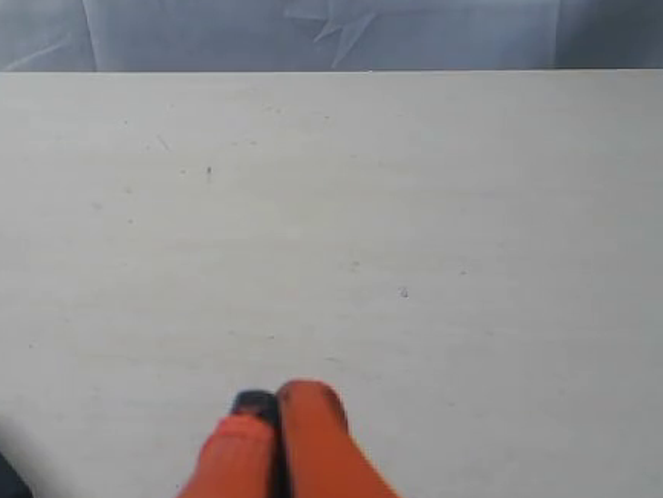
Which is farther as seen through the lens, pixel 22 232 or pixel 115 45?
pixel 115 45

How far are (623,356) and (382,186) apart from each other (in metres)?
0.20

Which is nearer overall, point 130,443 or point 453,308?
point 130,443

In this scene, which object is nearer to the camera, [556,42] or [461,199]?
[461,199]

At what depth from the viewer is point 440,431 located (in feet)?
1.17

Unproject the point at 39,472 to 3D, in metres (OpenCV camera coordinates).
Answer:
(-0.127, 0.097, 0.323)

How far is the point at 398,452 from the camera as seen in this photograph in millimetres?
345

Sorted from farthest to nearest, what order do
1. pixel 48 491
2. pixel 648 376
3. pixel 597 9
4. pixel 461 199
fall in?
pixel 597 9
pixel 461 199
pixel 648 376
pixel 48 491

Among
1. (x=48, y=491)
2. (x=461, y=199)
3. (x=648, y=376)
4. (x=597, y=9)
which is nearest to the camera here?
(x=48, y=491)

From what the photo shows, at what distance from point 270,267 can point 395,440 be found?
146 mm

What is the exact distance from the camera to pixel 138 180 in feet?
1.75

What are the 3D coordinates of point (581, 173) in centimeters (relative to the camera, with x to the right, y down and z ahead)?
(18.1, -5.5, 56.9)

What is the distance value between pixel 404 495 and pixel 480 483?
0.03 m

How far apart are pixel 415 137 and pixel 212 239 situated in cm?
21.2

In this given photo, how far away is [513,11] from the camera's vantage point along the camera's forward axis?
30.58 inches

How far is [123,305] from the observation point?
0.42 meters

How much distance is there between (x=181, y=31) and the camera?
78.1cm

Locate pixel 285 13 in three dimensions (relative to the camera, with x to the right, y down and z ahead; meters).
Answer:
(-0.047, -0.242, 0.771)

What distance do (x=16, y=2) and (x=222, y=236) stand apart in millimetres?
454

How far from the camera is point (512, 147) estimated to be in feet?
1.97

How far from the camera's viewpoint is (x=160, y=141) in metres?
0.58

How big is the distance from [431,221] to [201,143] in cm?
19.5

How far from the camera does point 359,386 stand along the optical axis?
37.7cm
